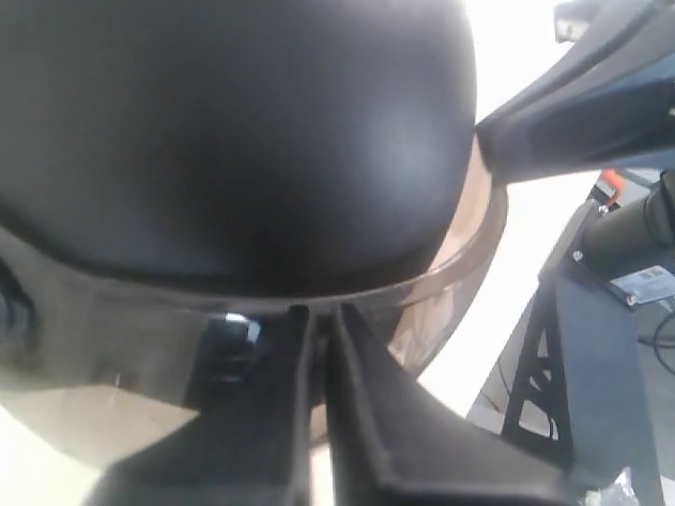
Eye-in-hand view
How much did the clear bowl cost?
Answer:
The photo can't show what the bowl cost, so I can't tell.
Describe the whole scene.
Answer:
A close-up view shows a large, dark, smooth rounded object in a clear bowl on a bright white surface, with dark gripper fingers at the bottom edge. Another dark, finger-like part reaches in from the upper right. Beyond the white surface on the right are a black frame with cut-outs, a dark rounded part with a white label, some cables and a bit of orange-red.
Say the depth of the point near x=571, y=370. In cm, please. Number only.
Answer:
56.4
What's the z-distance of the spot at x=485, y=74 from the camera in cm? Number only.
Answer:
63.1
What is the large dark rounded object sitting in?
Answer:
A clear, see-through bowl
